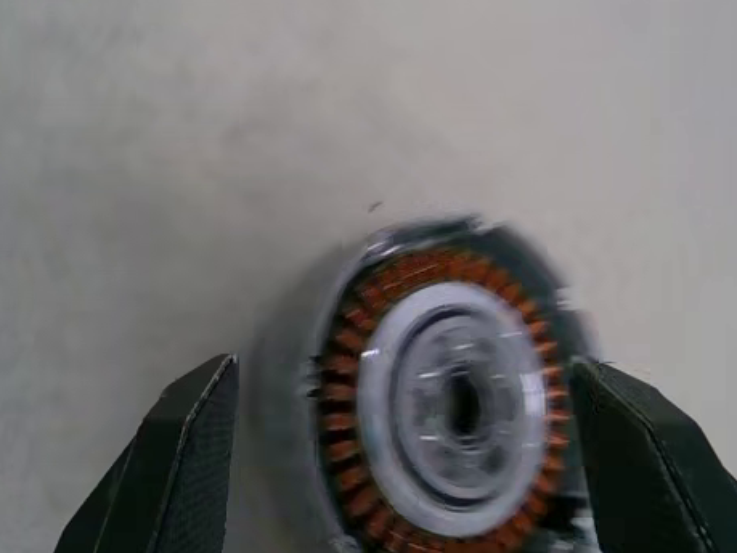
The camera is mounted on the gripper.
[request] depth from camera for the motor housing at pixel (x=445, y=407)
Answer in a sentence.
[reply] The motor housing at pixel (x=445, y=407) sits about 13.2 cm away.
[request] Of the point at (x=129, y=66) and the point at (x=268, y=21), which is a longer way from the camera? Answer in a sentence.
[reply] It's the point at (x=268, y=21).
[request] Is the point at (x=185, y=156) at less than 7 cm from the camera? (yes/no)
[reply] No.
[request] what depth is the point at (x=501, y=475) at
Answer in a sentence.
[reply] It's roughly 13.4 cm from the lens.
